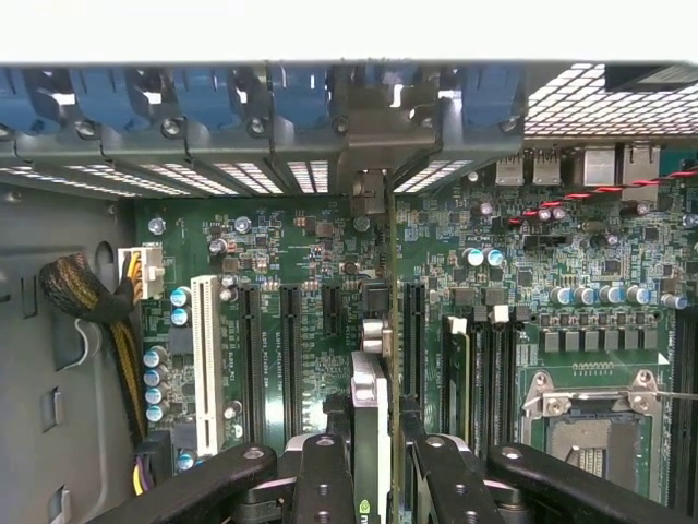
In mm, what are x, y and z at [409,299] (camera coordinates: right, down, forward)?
(30, 16, 212)

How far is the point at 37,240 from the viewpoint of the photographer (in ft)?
0.489

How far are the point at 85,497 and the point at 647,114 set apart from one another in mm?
261

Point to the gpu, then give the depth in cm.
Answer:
(371,437), 14.0 cm

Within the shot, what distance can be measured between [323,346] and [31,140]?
0.489ft

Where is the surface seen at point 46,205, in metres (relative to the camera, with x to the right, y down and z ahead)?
(-0.109, -0.022, 0.153)

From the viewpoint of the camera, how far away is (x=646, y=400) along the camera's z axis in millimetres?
219

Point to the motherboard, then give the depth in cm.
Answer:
(316, 283), 21.4 cm

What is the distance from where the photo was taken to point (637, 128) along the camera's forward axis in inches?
6.54

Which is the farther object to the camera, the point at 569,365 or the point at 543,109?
the point at 569,365

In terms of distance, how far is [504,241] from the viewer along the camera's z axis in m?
0.216

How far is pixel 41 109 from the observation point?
0.092m

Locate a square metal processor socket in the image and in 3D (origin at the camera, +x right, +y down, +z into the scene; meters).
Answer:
(594, 420), at (0.129, 0.080, 0.222)

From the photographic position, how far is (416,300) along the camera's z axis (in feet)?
0.696

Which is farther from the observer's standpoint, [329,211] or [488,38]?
[329,211]

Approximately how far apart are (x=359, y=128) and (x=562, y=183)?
138 mm

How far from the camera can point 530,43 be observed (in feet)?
0.208

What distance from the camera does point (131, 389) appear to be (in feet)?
0.670

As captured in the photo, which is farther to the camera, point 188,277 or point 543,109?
point 188,277

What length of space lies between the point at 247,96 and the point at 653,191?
0.597 feet
